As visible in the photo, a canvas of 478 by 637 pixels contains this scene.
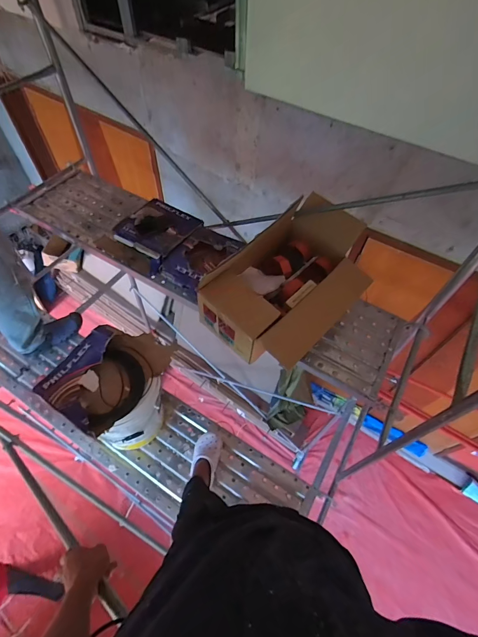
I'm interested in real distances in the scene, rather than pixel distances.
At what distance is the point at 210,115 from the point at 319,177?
0.81 m

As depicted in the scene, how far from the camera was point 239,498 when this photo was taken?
4.077 ft

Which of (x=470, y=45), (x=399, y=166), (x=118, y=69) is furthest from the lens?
(x=118, y=69)

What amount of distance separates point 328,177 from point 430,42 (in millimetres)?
932

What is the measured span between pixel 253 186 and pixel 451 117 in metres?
1.40

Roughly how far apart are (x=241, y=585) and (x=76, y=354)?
0.99 meters

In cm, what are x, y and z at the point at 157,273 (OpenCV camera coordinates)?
(-31.5, -17.5, 127.8)

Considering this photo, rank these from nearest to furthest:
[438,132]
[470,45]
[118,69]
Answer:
[470,45] < [438,132] < [118,69]

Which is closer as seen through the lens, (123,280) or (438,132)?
(438,132)

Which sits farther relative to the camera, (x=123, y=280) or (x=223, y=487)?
(x=123, y=280)

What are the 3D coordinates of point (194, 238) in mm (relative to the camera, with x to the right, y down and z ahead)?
(-178, -318, 1315)

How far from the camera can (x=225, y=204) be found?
2.50m

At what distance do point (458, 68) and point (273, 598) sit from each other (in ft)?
4.06

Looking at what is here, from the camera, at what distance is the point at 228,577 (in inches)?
9.78

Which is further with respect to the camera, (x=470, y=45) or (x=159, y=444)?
(x=159, y=444)

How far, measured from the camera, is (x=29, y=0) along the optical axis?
1198 mm

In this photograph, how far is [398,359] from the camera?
145.1cm

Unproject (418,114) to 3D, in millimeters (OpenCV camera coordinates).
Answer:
(599, -679, 1099)

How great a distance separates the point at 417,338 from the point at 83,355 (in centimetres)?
118.6

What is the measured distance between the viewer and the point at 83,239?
1387 mm

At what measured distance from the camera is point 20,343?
4.586 feet

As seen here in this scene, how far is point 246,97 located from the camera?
1.85m

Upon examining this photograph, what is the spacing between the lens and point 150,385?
3.594 ft
